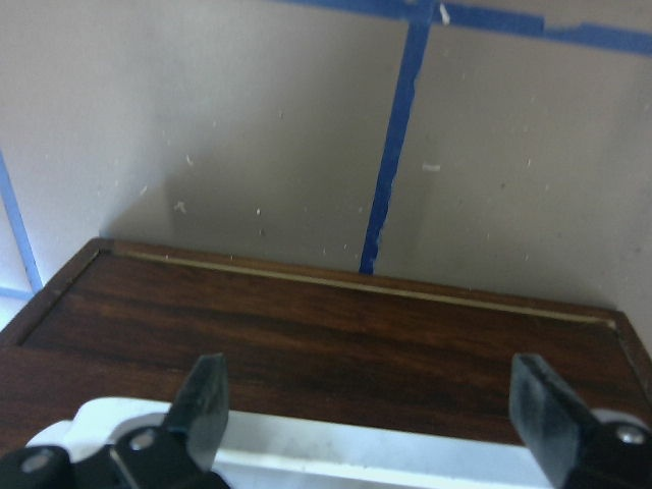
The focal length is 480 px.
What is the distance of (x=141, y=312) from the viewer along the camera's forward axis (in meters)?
0.27

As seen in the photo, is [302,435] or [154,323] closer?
[302,435]

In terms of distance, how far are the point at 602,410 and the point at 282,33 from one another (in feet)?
0.81

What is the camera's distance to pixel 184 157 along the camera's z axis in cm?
27.8

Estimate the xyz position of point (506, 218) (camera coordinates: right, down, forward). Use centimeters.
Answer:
(10.0, -1.4, 27.5)

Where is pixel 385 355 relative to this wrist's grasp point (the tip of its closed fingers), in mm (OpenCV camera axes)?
(16, 21, 97)

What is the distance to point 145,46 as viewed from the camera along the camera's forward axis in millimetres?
243

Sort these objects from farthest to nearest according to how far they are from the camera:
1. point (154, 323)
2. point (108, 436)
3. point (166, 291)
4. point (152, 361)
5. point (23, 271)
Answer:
point (23, 271)
point (166, 291)
point (154, 323)
point (152, 361)
point (108, 436)

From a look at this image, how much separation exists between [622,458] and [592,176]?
20.3cm

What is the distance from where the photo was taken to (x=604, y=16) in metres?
0.21

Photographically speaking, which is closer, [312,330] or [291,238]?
[312,330]

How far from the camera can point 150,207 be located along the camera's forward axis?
30.1 cm

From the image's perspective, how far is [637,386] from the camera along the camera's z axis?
0.831ft

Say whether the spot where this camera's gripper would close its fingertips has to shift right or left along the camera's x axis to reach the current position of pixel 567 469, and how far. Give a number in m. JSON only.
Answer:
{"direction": "right", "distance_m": 0.029}

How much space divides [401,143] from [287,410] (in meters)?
0.15

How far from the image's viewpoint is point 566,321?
0.29m

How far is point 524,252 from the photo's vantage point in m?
0.29

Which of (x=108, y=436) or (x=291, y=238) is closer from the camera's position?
(x=108, y=436)

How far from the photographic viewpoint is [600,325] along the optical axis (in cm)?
29.1

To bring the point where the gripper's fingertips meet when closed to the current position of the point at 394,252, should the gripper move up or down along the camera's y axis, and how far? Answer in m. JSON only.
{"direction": "up", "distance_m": 0.033}

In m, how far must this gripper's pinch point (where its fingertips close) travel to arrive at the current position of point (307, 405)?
0.08

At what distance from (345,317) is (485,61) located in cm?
15.4

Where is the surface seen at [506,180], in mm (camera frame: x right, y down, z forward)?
(95, -34, 261)

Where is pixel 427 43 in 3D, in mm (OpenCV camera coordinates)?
(44, -95, 226)

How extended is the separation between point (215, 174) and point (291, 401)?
5.43 inches

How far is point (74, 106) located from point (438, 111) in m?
0.20

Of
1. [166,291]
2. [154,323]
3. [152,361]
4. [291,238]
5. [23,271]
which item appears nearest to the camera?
[152,361]
